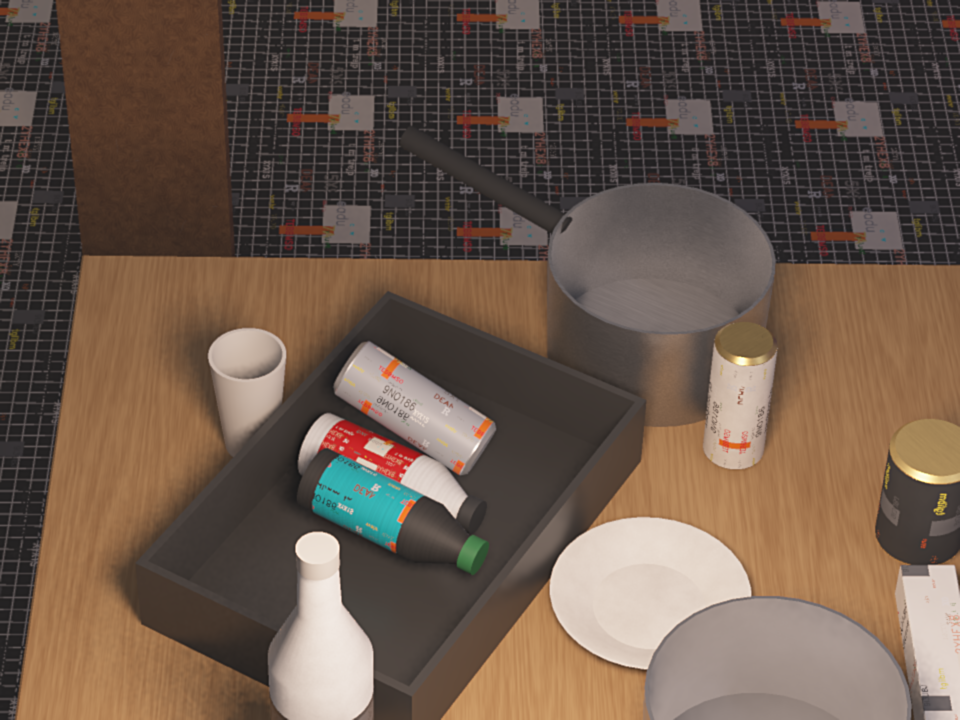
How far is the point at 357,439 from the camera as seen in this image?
7.657 ft

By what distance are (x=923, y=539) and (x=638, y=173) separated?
5.581 feet

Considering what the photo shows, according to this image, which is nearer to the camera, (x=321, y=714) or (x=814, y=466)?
(x=321, y=714)

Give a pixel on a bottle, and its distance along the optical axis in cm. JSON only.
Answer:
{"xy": [387, 512], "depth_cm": 225.6}

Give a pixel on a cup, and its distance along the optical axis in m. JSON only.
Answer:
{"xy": [246, 382], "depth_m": 2.318}

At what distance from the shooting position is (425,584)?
7.535 ft

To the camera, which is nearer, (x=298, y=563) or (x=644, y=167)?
(x=298, y=563)

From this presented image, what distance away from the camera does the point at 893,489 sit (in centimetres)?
228.3

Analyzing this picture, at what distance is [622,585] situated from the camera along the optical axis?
90.51 inches

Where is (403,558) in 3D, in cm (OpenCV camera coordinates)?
(-6.4, 16.6, 231.7)

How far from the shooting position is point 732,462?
239.2 cm

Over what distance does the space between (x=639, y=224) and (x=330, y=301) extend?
0.293 meters

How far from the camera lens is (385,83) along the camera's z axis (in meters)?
4.077

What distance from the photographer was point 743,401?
2340 millimetres

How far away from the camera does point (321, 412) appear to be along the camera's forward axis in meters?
2.404

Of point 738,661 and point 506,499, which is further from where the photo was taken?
point 506,499

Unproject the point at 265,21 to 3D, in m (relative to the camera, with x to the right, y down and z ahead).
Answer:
(-0.324, -0.511, 4.180)

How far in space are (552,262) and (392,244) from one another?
54.18 inches

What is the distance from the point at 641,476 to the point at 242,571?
14.10 inches
